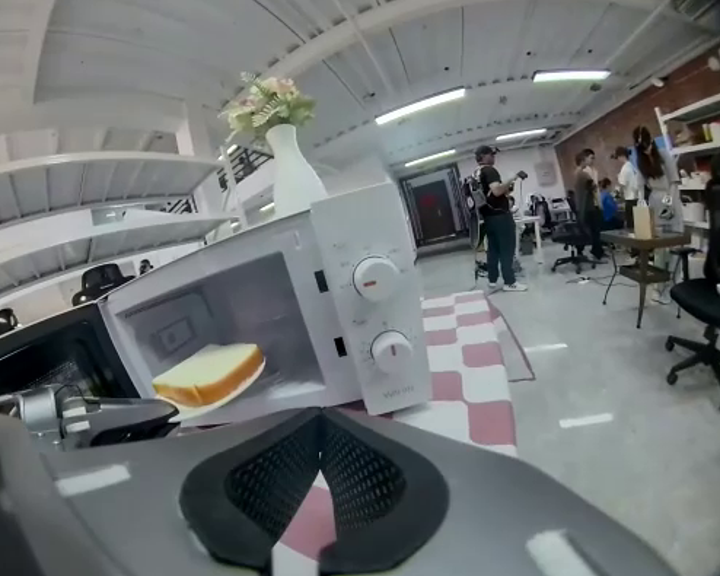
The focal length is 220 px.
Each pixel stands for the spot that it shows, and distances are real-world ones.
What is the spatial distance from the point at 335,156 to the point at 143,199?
376.4cm

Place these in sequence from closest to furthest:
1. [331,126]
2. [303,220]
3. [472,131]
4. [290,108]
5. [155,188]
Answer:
1. [303,220]
2. [290,108]
3. [155,188]
4. [331,126]
5. [472,131]

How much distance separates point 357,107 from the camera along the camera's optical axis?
277.7 cm

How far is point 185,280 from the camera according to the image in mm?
208

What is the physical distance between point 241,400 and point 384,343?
0.708ft

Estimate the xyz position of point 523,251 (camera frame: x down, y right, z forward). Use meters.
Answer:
(-0.721, 3.138, 3.818)

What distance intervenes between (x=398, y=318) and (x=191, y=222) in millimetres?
1516

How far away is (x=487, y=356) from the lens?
315 mm

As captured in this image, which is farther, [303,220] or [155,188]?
[155,188]

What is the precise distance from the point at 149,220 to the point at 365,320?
1.395 metres

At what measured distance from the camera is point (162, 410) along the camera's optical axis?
13.4cm

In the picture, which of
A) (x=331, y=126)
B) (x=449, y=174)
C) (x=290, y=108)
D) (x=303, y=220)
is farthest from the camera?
(x=449, y=174)

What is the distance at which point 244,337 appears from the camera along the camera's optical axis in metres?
0.487

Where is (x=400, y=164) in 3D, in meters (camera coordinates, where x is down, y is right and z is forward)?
(-2.945, 1.009, 4.972)

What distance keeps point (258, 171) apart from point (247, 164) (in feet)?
1.404

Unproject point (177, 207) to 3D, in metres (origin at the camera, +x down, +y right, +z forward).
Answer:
(-2.487, -5.239, 4.973)

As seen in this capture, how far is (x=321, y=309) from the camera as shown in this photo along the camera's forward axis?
0.233m

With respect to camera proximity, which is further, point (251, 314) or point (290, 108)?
point (251, 314)

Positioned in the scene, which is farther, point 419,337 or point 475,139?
point 475,139

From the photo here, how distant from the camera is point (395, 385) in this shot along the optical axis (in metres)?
0.224

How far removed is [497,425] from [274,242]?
0.303 m

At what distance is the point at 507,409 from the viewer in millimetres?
211

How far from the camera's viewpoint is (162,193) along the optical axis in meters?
1.323
